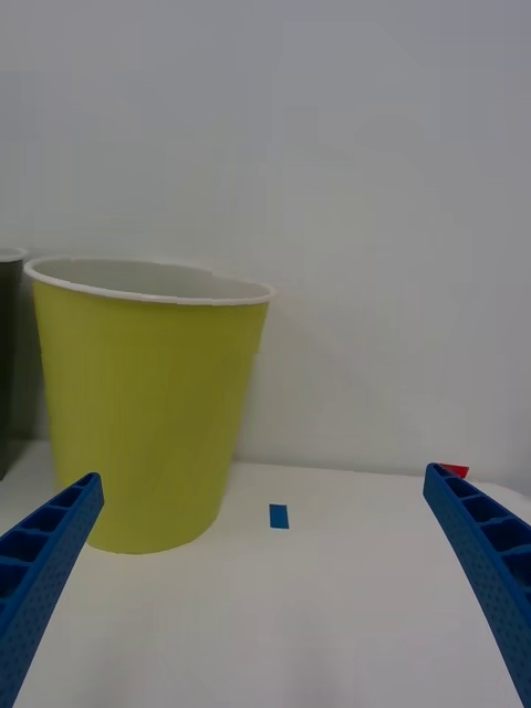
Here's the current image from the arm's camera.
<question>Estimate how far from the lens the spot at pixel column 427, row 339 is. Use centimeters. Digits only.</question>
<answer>51.8</answer>
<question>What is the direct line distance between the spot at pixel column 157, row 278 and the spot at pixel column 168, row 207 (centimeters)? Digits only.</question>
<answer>7.4</answer>
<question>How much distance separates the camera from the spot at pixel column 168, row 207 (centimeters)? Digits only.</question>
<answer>44.8</answer>
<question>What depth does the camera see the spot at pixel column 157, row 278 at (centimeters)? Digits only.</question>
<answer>46.3</answer>
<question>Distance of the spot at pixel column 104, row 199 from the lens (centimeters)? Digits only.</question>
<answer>44.0</answer>
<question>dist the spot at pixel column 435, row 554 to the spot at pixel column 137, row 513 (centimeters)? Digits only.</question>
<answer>29.1</answer>
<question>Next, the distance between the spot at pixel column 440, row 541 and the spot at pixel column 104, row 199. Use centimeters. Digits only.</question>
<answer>49.6</answer>
